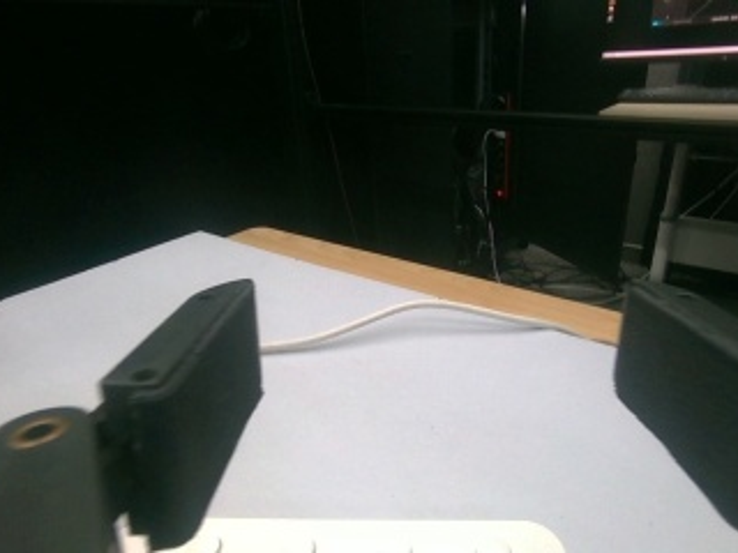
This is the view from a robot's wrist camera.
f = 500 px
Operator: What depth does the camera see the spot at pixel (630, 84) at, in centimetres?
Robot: 149.9cm.
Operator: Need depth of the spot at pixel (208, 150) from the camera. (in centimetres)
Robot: 133.3cm.
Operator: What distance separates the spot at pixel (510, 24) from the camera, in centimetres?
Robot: 199.1cm.
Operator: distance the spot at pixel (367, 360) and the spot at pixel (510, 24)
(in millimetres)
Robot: 2003mm.
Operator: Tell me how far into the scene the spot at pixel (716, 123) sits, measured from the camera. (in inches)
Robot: 36.6in.
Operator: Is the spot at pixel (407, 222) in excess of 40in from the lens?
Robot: Yes.
